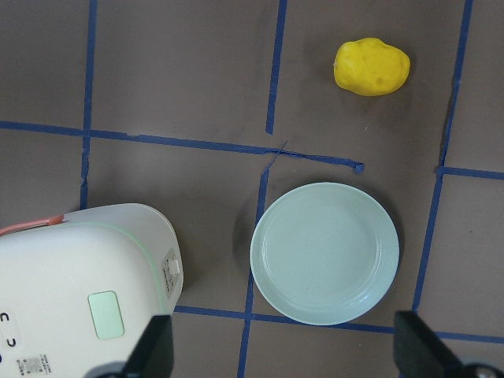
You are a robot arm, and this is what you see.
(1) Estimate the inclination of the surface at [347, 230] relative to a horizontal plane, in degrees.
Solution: 3°
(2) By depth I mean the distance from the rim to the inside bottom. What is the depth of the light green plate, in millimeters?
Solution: 14 millimetres
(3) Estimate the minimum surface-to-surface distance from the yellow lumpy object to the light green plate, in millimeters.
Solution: 114 millimetres
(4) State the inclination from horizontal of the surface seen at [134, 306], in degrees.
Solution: 23°
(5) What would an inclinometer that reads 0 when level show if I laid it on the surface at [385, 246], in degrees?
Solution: 23°
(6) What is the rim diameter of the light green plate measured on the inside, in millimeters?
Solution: 185 millimetres
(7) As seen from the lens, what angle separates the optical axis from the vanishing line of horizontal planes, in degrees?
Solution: 81°
